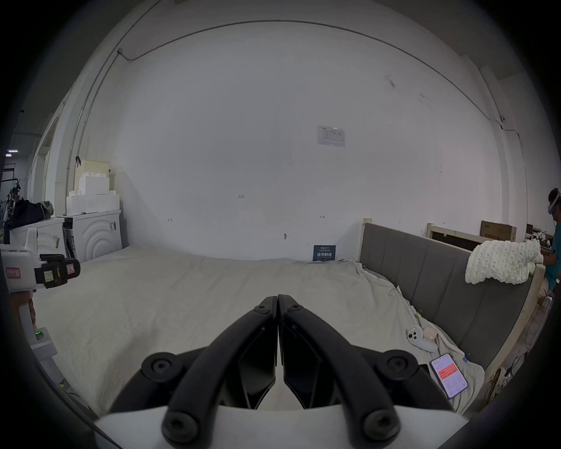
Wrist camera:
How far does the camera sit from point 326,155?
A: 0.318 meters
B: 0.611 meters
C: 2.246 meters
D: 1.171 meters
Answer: D
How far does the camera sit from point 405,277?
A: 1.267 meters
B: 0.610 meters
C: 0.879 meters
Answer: B
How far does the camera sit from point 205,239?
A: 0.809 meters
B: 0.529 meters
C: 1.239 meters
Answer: C
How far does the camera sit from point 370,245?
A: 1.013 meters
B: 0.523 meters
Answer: A
